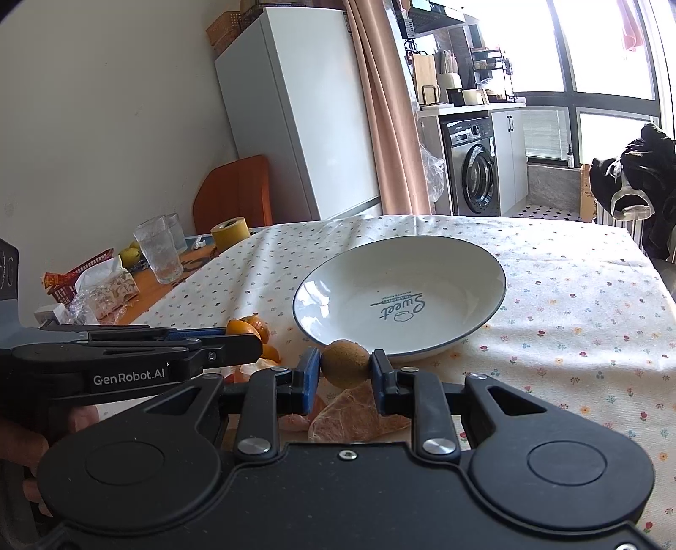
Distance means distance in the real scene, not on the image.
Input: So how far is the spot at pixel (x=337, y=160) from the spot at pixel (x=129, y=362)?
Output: 113.4 cm
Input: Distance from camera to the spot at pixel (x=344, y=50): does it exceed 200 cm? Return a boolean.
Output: False
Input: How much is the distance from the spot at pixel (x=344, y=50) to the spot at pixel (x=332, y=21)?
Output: 14.3 cm
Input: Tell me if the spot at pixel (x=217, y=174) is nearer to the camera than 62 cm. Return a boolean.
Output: False
